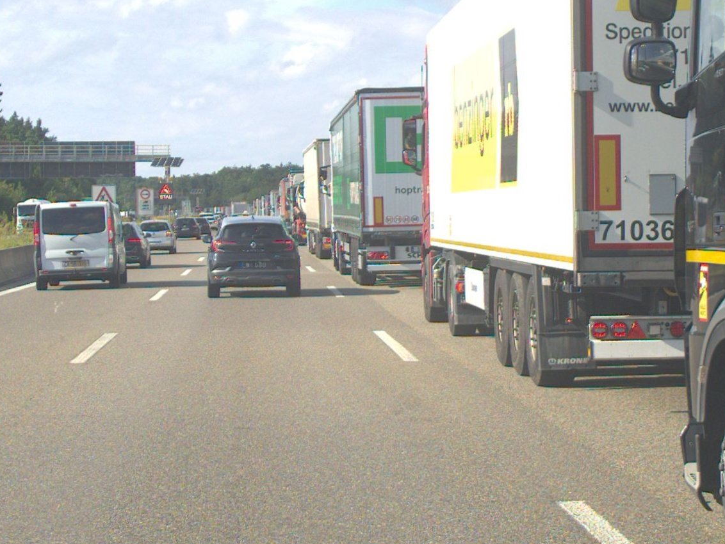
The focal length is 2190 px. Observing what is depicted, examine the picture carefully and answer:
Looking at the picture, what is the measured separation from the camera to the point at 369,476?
1300cm

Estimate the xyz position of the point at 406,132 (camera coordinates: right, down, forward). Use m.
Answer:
(0.88, -2.78, 44.10)

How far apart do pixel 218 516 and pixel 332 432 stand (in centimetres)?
446

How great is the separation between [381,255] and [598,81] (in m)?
28.8

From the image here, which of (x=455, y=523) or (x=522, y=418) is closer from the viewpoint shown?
(x=455, y=523)

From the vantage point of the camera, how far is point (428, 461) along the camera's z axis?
1378 cm

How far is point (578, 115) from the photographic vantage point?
17250 mm

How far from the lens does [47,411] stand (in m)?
17.3

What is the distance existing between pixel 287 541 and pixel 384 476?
2.64m

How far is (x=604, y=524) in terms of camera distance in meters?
11.0

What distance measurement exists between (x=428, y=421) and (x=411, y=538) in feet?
19.1

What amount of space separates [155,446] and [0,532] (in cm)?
374

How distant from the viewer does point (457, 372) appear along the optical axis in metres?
21.4

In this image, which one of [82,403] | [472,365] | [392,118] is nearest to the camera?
[82,403]

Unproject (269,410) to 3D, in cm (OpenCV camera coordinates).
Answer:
(-74, 108, 1731)

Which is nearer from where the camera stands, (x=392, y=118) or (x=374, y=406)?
(x=374, y=406)

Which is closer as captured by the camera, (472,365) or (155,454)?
(155,454)

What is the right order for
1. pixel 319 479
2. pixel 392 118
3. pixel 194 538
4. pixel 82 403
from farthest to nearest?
pixel 392 118 > pixel 82 403 > pixel 319 479 > pixel 194 538

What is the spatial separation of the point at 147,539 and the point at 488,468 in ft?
11.2

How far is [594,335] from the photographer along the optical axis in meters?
16.6

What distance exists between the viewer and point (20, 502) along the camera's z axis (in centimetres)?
1182

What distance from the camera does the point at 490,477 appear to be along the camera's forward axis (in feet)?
42.5

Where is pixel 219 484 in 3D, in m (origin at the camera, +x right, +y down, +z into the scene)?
(-0.81, 1.21, 12.50)
